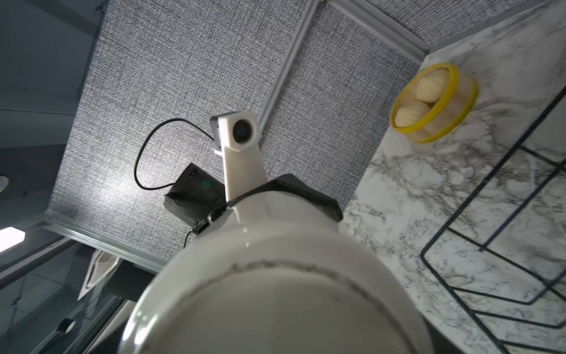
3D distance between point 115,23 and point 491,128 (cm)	97.6
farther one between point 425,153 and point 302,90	point 302,90
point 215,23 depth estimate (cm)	62.4
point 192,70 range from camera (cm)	64.3
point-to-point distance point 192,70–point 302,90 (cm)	36.5
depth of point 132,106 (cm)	64.8
